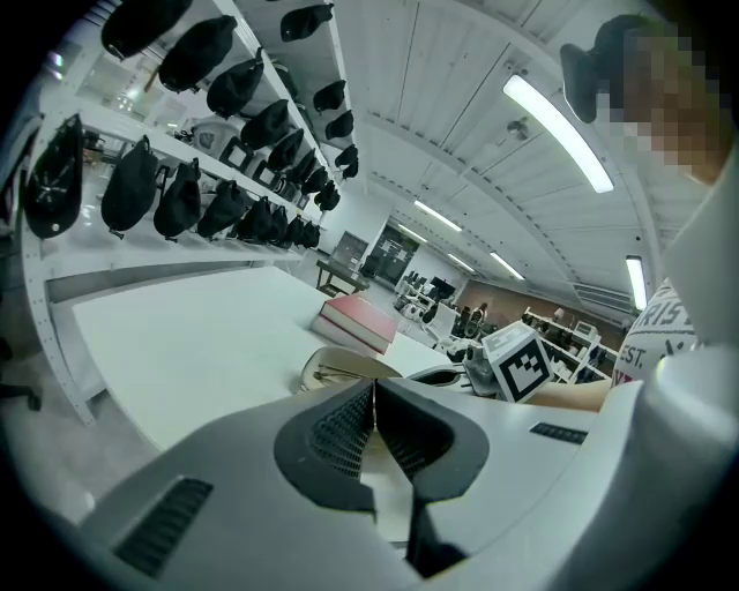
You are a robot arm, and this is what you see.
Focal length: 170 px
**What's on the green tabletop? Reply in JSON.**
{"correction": "the tabletop is white, not green", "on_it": ["red-covered book", "beige open case-like item"]}

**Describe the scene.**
A gripper with black ribbed fingers points toward a white table in a large room with long ceiling lights. A beige open case-like item and a red-covered book are on the table, and rows of black bags or caps hang from shelves on the left. A person stands on the right, near a white block with a black-and-white square marker.

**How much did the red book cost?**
The photo doesn't show what the book cost, so I can't tell.

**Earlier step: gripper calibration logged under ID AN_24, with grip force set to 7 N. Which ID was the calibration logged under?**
AN_24

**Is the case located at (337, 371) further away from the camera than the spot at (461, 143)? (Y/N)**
N

